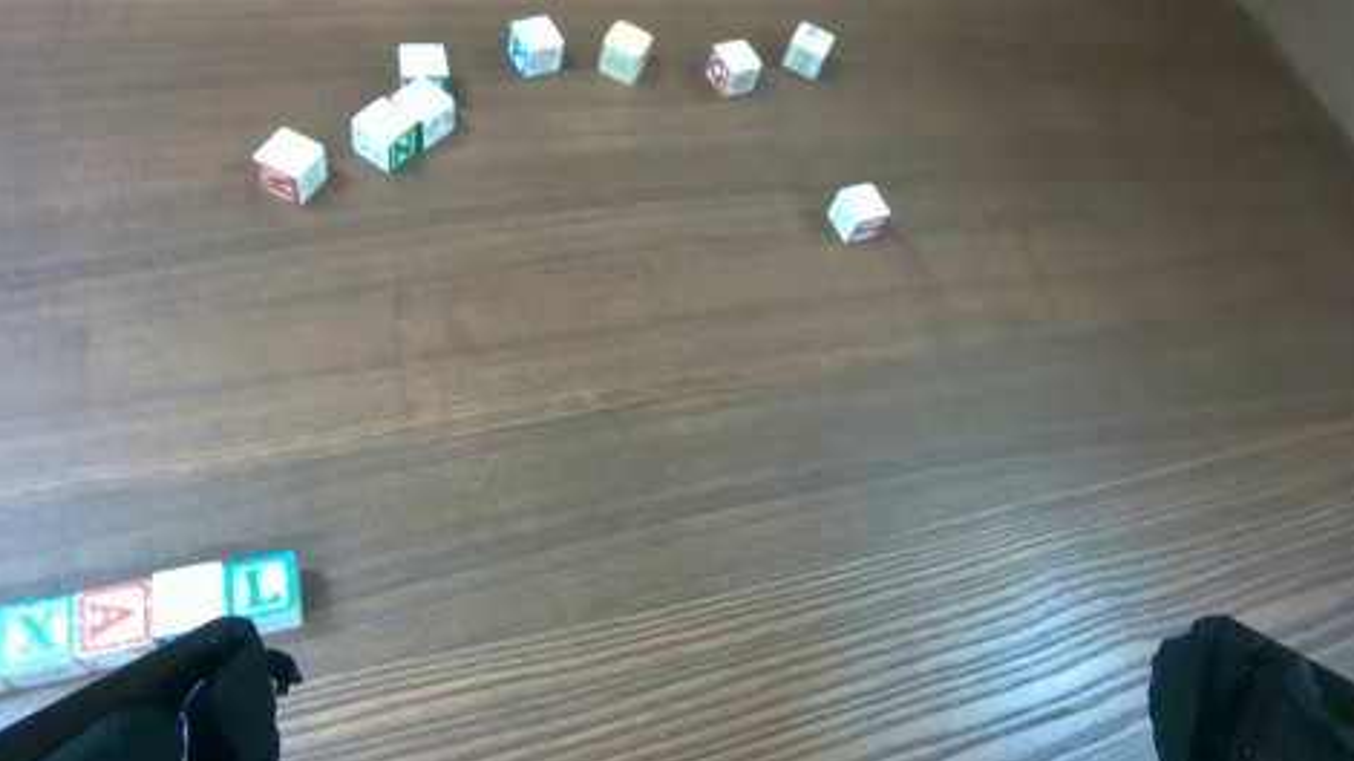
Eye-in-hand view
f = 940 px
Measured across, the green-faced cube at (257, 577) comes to 3.1 cm.
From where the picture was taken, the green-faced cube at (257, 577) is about 44.3 cm away.
